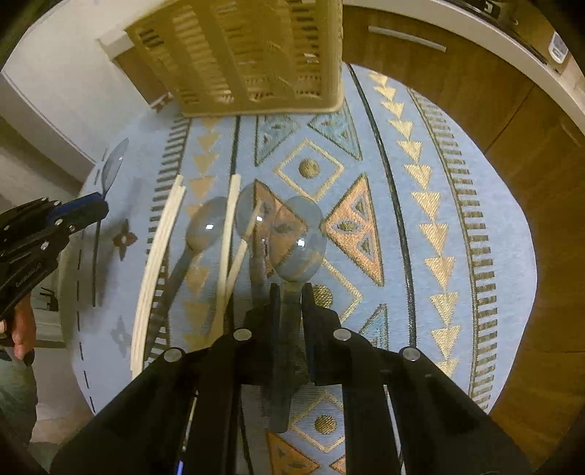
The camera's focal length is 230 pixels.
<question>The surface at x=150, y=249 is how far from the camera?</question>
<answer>Roughly 19 cm.</answer>
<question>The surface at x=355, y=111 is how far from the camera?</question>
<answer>Roughly 19 cm.</answer>
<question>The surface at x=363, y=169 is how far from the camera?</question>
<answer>Roughly 18 cm.</answer>
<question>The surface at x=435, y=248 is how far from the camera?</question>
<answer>Roughly 15 cm.</answer>
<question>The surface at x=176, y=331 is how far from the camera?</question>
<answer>Roughly 16 cm.</answer>
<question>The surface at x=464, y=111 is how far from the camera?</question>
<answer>Roughly 34 cm.</answer>
